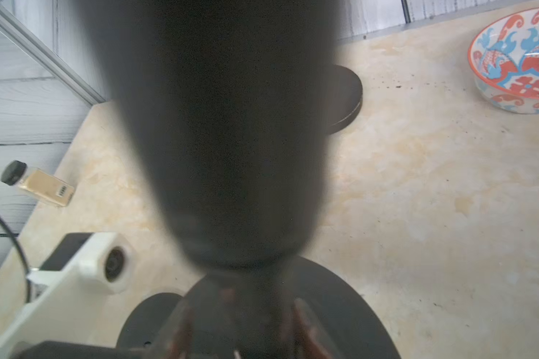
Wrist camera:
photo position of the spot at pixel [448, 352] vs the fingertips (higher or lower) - Lower.
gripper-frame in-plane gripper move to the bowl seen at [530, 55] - Right by 11.9 inches / up by 2.8 inches.
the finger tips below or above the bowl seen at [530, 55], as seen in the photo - Below.
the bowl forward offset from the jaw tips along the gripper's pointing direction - 8.6 inches.
